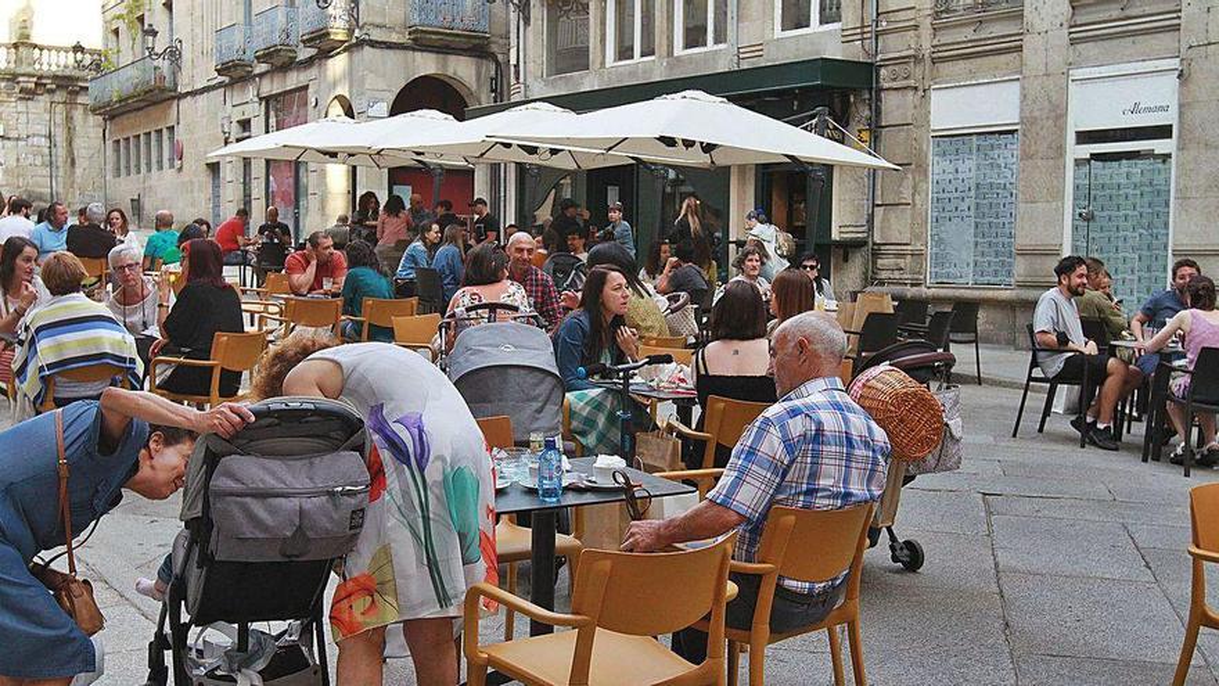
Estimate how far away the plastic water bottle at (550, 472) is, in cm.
502.0
